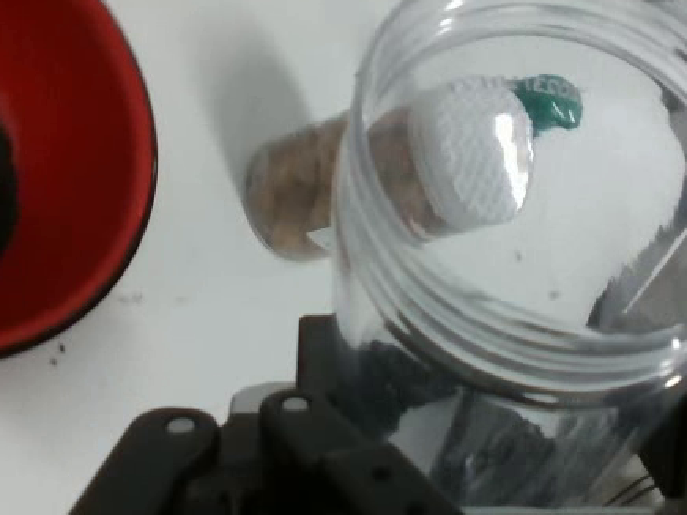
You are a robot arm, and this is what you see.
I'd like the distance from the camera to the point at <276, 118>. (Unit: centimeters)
The camera is 47 centimeters from the point at <276, 118>.
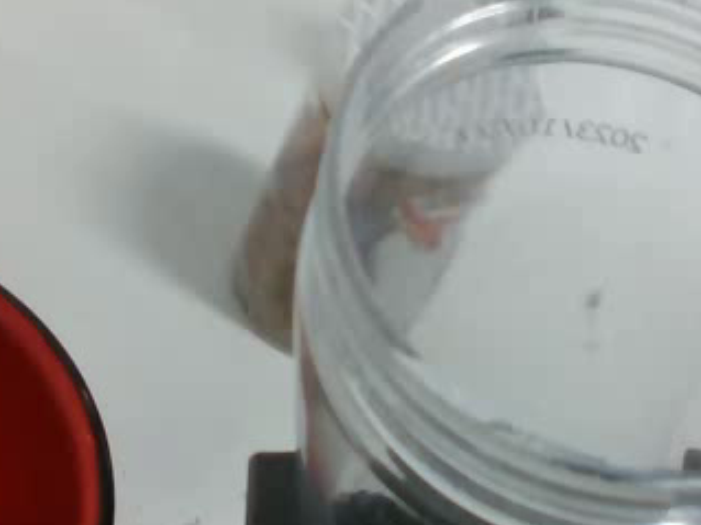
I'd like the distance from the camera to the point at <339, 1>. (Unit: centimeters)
The camera is 56 centimeters from the point at <339, 1>.
